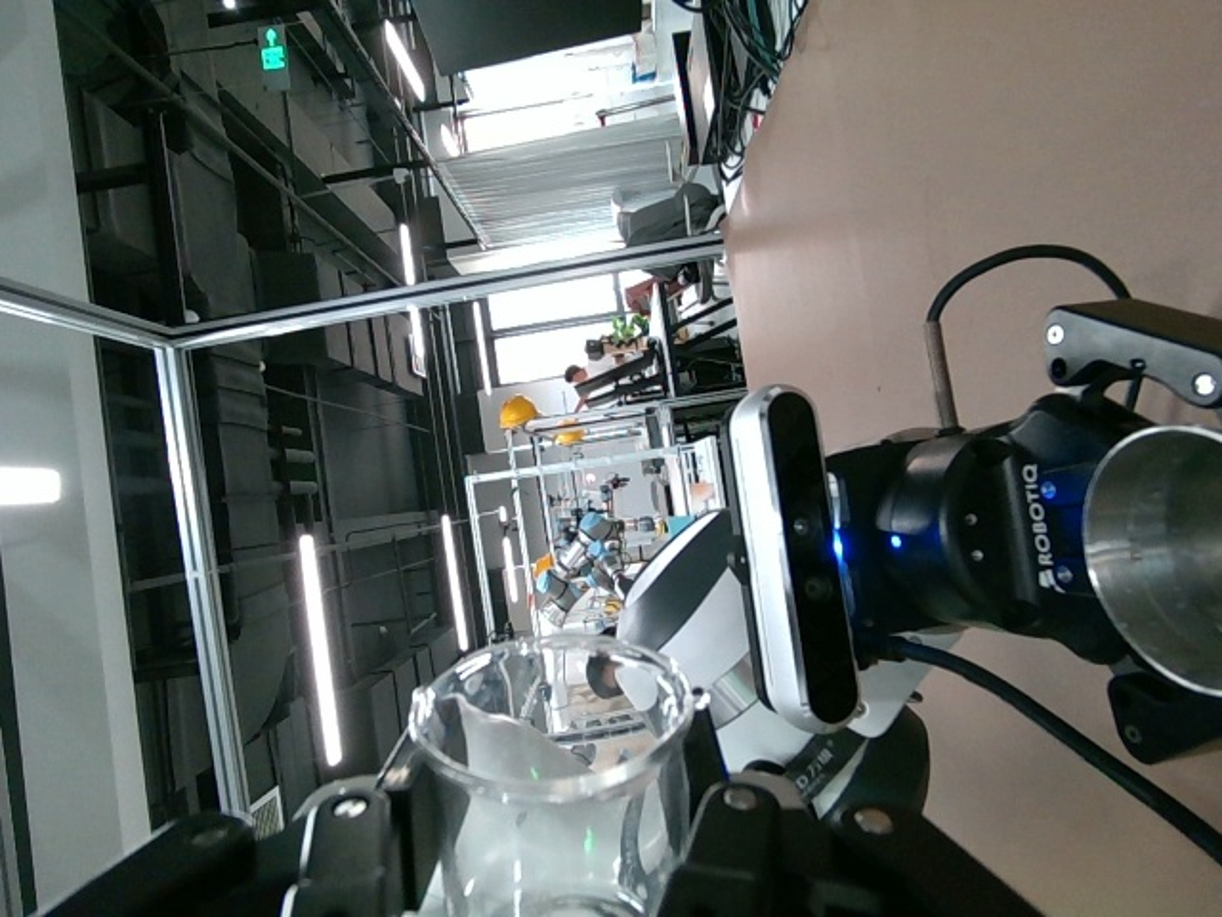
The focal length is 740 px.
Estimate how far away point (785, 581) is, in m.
0.29
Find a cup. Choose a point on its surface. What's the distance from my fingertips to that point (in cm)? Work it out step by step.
Where the fingertips would meet: pixel (566, 731), depth ≈ 16.4 cm
Cup: pixel (548, 736), depth ≈ 16.0 cm
Ahead = object depth - fingertip depth = 16.0 - 16.4 = -0.4 cm
Right of the fingertips ≈ -0.4 cm
Down from the fingertips ≈ 0.0 cm
Straight-line distance = sqrt(ahead^2 + right^2 + down^2) = sqrt((-0.4)^2 + (-0.4)^2 + 0.0^2) = 0.6 cm
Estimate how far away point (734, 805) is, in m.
0.11
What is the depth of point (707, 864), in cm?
9.3
